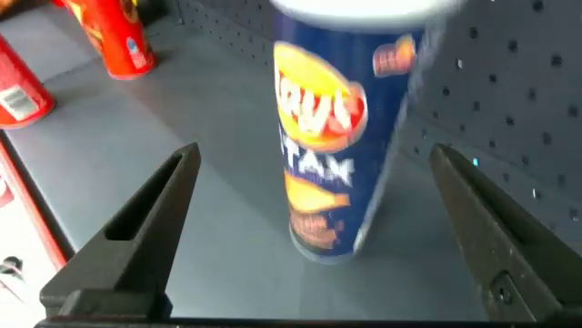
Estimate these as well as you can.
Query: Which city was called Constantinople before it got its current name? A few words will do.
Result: Istanbul, in Turkey
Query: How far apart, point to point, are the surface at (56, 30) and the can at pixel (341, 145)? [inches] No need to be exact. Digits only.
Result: 24
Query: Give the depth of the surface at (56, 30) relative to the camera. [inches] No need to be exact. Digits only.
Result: 20
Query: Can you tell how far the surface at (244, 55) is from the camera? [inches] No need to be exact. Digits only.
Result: 17
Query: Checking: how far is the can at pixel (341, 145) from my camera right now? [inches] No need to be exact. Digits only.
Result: 5
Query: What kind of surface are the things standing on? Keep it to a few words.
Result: A grey shelf with a perforated back panel
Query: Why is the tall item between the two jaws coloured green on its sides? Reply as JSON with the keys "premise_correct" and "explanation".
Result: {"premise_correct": false, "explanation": "The tall item between the jaws isn't green; its sides are mostly dark blue."}
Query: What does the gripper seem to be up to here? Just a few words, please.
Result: Reaching to grasp a chip canister
